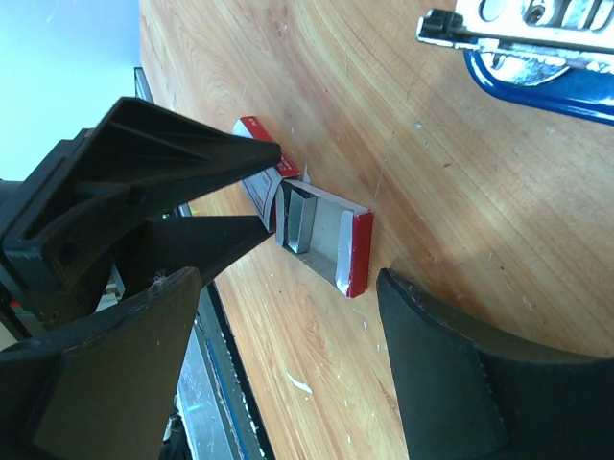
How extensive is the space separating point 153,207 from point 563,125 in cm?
14.0

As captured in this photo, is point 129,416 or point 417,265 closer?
point 129,416

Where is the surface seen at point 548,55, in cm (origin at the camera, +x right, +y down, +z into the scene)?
(4.2, -3.0, 6.3)

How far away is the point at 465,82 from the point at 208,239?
0.521ft

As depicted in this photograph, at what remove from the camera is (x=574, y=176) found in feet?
0.286

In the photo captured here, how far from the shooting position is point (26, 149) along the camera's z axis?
2.215 ft

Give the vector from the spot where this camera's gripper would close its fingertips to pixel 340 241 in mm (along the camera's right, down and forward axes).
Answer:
(22, -14, 12)

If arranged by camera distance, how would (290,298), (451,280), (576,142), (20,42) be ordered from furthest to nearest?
(20,42), (290,298), (451,280), (576,142)

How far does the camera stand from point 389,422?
166 millimetres

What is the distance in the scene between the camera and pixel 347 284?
0.528 ft

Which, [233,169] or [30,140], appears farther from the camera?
[30,140]

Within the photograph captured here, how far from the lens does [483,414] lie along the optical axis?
0.212ft

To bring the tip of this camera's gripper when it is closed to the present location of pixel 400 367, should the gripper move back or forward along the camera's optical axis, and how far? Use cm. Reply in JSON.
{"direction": "back", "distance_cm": 3.2}

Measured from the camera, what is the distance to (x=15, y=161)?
2.249 feet

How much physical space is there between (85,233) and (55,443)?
0.075m

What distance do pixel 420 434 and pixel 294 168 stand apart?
141mm

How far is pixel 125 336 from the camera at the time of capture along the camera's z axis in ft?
0.287

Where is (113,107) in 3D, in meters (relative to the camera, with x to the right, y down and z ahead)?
(-0.089, -0.056, 0.173)

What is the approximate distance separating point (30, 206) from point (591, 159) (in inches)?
6.31

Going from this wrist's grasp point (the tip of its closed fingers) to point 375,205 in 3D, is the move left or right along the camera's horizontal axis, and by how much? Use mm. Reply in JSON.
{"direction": "right", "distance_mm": 35}

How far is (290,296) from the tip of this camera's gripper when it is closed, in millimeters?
91

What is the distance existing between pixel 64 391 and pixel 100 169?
0.112m

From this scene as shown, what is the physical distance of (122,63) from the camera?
62.0 centimetres

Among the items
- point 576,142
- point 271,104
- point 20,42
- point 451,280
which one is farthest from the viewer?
point 20,42

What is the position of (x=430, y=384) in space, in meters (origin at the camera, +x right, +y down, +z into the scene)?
(0.031, 0.038, 0.091)

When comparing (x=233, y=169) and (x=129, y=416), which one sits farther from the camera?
(x=233, y=169)

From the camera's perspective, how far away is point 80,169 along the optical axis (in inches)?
5.57
